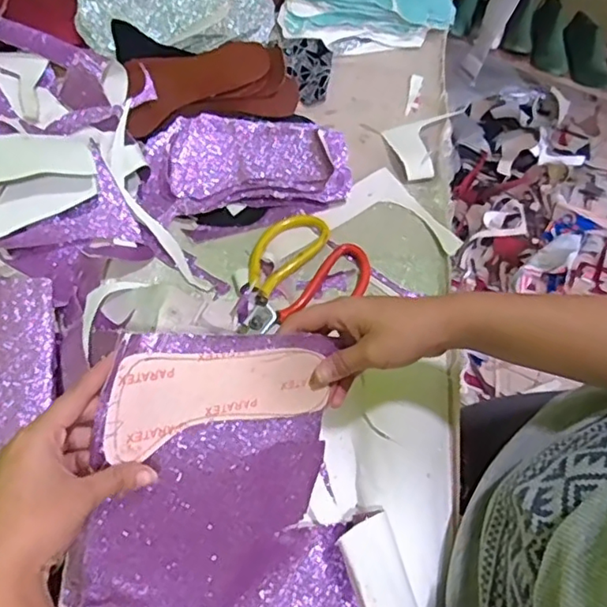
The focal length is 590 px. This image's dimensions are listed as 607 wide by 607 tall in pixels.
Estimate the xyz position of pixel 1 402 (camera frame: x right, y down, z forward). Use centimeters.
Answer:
(-24.8, 8.1, 48.5)

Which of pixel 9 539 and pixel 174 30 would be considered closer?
pixel 9 539

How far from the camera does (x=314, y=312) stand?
43.7 centimetres

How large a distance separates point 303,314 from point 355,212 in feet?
0.745

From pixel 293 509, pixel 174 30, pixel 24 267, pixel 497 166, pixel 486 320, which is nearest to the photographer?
pixel 486 320

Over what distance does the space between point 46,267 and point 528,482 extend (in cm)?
45.3

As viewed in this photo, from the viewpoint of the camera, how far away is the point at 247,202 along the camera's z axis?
0.607 metres

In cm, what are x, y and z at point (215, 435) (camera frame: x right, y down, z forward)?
(-6.3, 9.3, 41.9)

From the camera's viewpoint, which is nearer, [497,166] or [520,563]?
[520,563]

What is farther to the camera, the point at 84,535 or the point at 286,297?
the point at 286,297

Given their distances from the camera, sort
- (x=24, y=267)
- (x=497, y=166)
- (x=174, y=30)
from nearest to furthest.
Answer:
(x=24, y=267), (x=174, y=30), (x=497, y=166)

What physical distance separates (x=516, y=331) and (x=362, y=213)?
0.255 metres

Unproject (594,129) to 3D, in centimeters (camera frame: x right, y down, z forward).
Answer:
(81.6, -49.0, 164.3)

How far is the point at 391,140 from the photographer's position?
2.118 ft

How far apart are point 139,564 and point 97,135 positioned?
1.285ft

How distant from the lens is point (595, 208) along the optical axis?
1.510m

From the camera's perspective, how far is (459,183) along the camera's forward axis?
153.4 centimetres

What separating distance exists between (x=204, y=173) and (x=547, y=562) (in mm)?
457

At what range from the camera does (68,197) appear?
570 millimetres

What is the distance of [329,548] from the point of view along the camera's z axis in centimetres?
48.3

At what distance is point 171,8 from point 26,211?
0.965 ft

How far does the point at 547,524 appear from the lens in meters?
0.371

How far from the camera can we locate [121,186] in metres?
0.569
